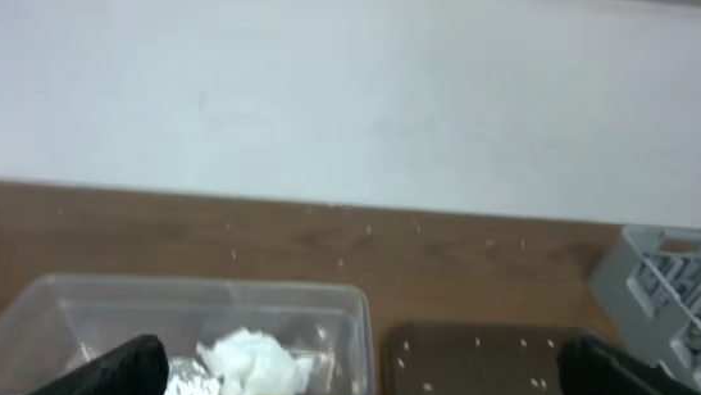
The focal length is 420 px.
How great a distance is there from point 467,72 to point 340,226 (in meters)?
0.297

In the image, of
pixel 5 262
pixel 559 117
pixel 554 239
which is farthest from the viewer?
pixel 554 239

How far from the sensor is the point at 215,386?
0.392 metres

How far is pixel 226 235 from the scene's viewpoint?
2.031 feet

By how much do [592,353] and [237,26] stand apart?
58.0cm

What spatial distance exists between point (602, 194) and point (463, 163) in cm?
26.0

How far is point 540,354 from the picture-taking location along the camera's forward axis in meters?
0.481

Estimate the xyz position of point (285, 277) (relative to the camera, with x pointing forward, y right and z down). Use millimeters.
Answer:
(558, -87, 107)

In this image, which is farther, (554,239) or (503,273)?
(554,239)

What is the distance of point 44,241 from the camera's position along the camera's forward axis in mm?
577

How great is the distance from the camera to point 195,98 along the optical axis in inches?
24.22

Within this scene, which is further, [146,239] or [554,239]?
[554,239]

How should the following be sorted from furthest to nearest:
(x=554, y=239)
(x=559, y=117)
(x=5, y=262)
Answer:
(x=554, y=239)
(x=559, y=117)
(x=5, y=262)

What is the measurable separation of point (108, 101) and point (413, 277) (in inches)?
20.04

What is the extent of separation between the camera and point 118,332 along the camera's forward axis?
439 millimetres

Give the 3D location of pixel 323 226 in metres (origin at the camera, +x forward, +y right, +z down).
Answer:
(0.657, -0.042, 0.046)

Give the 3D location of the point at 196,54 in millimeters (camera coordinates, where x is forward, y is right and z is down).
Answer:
(582, -211, -196)

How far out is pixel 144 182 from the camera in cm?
69.1

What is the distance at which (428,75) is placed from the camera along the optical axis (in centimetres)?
59.5

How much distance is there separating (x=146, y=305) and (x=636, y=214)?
0.783 m

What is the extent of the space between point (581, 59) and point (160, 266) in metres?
0.646

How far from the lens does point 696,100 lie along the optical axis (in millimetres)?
610
